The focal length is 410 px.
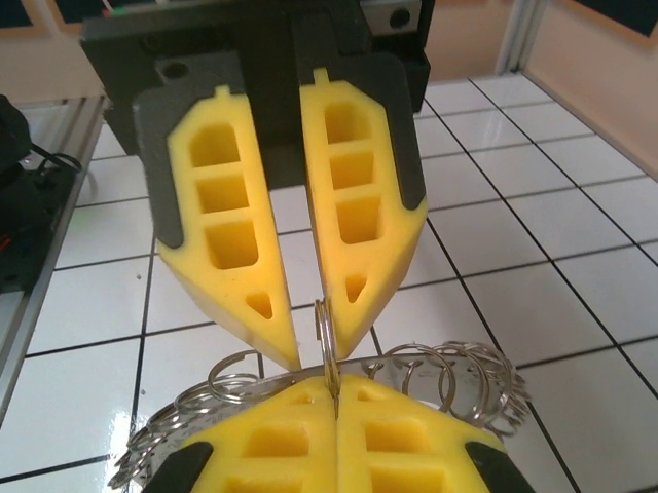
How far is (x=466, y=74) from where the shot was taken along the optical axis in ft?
2.540

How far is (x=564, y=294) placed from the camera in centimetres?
38.3

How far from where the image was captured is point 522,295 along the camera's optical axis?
0.383 metres

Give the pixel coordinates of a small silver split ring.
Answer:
(325,334)

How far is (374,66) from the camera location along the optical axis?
9.9 cm

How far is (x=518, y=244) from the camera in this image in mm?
427

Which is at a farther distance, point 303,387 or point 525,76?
point 525,76

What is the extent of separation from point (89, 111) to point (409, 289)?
578mm

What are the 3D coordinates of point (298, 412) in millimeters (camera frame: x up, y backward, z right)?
(-29, -73, -5)

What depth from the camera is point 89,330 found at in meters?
0.363

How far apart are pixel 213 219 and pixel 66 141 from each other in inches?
24.40

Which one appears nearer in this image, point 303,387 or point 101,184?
point 303,387

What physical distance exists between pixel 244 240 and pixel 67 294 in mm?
380

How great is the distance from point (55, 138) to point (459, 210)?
56.8 cm

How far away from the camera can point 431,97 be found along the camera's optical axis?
2.147 ft

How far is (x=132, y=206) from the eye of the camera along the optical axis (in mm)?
479

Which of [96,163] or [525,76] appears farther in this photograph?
[525,76]

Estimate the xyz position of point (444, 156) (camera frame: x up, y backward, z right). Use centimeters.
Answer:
(12.5, -53.9, 15.4)

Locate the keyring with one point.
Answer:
(458, 372)
